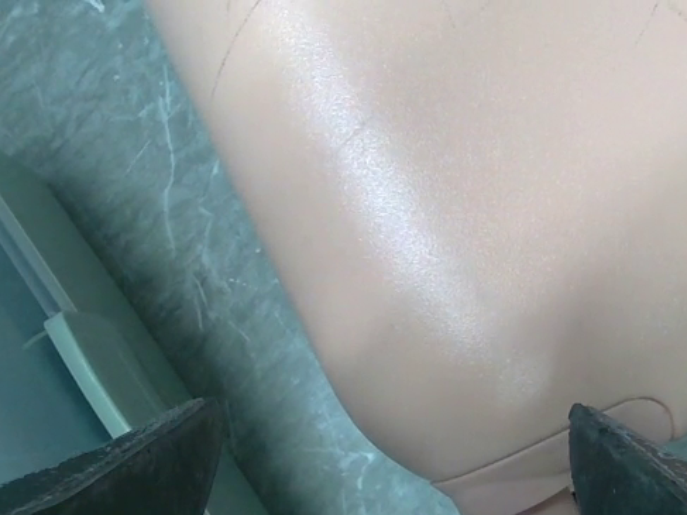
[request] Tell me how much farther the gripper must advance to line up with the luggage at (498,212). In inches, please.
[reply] 2.1 in
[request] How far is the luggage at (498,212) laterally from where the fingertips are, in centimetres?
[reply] right 2.8 cm
